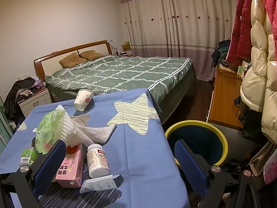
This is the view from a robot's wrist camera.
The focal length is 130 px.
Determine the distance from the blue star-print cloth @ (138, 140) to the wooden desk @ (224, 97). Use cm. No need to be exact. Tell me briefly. Around 88 cm, point to point.
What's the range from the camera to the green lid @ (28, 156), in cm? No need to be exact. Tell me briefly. Roughly 29 cm.
